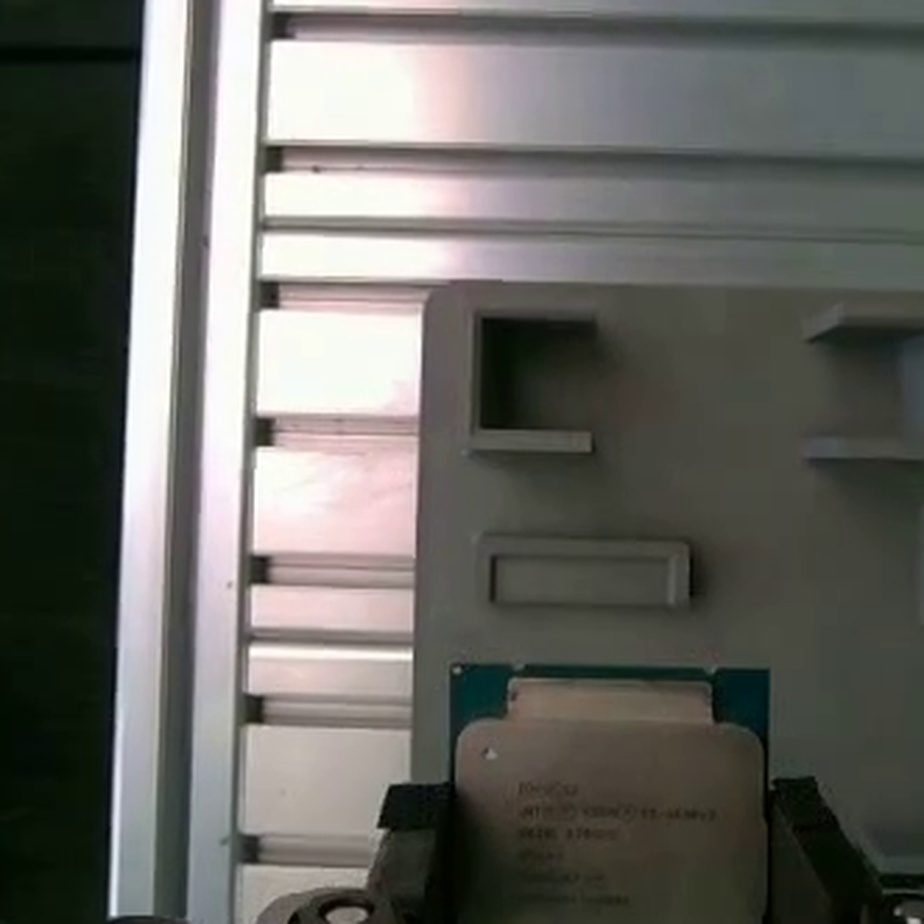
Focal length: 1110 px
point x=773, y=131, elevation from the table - 0.0 cm
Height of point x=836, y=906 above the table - 19.9 cm
